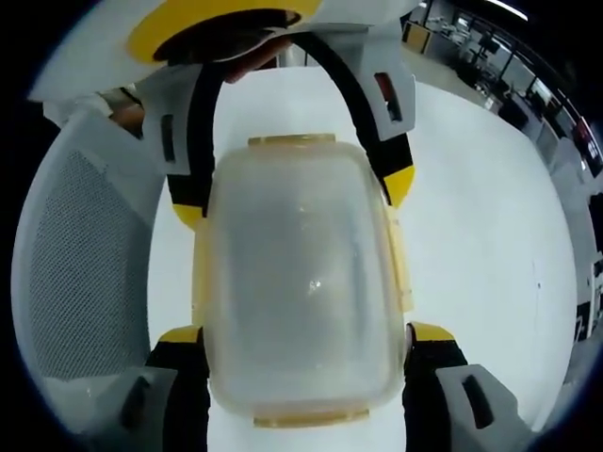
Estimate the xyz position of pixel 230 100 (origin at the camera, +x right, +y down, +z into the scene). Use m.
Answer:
(-0.123, -0.219, 0.261)

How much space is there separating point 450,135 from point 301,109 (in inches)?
10.34

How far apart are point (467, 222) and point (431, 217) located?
6.5cm

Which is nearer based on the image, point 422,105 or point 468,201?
point 468,201

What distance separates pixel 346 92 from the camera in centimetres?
6.5

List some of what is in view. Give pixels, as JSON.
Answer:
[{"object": "container", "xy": [301, 282]}]

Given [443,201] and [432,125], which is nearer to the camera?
[443,201]

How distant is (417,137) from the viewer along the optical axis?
237 mm

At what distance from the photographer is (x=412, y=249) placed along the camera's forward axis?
17.9cm

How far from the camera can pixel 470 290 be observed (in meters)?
0.163

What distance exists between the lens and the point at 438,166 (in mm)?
220

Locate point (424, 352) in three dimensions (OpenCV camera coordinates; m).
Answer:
(0.053, 0.053, 0.065)

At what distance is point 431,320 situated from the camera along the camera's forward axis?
0.506 ft

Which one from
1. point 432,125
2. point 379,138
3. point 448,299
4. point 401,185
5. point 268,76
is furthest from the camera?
point 268,76

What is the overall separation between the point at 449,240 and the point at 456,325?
96mm

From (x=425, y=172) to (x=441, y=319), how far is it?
0.176 meters

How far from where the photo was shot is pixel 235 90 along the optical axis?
272mm

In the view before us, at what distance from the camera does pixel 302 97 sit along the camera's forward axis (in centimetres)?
25.9
